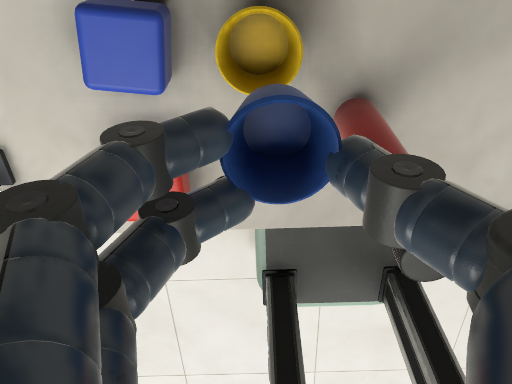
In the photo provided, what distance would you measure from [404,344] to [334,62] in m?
0.966

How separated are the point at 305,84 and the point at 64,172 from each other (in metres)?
0.221

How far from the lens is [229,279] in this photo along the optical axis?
5.099 ft

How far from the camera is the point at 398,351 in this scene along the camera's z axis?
179.5 centimetres

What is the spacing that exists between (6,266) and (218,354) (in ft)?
6.177

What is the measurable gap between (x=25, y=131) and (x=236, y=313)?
146.3cm

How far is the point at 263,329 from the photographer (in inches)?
67.38

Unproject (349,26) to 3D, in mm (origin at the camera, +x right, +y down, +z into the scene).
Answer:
(60, -106, 261)

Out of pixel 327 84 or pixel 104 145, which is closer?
pixel 104 145

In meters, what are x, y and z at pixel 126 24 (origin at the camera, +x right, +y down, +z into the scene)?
(-0.072, -0.094, 0.228)

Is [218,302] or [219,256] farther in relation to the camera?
[218,302]

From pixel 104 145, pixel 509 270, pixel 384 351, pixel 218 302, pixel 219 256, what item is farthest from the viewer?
pixel 384 351

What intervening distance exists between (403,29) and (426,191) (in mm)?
206

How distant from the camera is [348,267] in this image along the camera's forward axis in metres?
1.172

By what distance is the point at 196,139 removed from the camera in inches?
4.29

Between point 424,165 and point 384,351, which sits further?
point 384,351

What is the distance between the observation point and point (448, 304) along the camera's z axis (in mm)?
1635

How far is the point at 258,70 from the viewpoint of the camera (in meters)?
0.267

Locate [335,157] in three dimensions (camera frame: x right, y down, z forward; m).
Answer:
(0.023, -0.010, 0.119)

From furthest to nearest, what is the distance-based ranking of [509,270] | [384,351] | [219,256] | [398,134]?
[384,351] > [219,256] > [398,134] > [509,270]

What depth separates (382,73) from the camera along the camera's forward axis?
0.912 feet

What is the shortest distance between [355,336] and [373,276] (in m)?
0.665

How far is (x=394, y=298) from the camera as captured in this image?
3.665 ft
